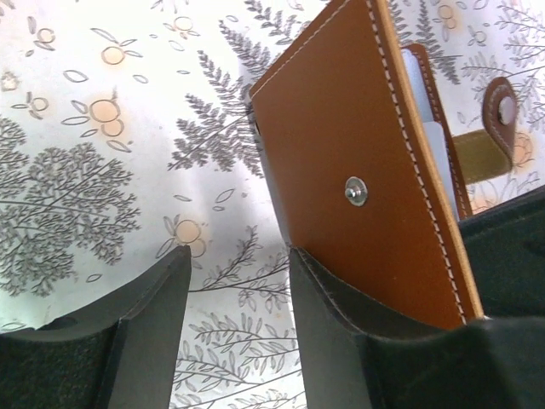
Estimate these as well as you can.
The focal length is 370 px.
jaw tip to the brown card holder at pixel [333, 102] distance: 71 mm
